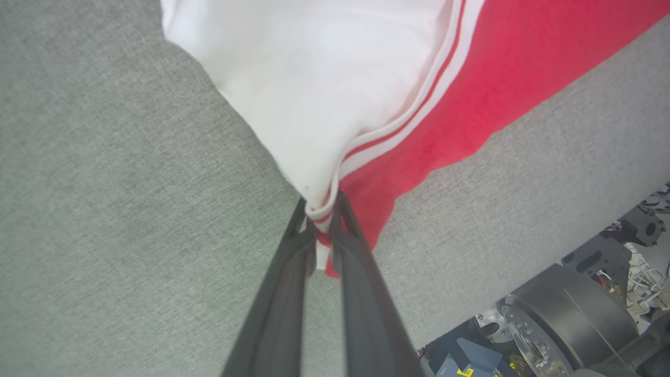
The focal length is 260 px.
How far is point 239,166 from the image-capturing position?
132 millimetres

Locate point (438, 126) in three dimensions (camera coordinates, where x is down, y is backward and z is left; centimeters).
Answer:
(-2.8, -13.3, -5.5)

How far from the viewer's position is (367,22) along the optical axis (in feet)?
0.39

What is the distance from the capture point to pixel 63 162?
4.88 inches

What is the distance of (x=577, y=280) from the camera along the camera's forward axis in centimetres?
34.3

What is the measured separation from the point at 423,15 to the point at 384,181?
82 millimetres

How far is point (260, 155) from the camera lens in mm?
132

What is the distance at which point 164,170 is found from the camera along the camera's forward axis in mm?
129

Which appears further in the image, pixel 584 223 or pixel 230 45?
pixel 584 223

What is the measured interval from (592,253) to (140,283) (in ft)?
2.18

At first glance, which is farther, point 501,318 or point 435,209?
point 501,318

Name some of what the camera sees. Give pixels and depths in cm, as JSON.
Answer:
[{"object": "garment", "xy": [418, 104], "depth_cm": 12.5}]

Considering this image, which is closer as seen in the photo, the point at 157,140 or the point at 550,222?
the point at 157,140

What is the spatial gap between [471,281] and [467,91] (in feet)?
0.42

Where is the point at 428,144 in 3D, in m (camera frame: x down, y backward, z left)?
(-0.019, -0.135, -0.050)

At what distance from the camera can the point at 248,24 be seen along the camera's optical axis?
11.3cm

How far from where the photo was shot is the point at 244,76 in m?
0.12
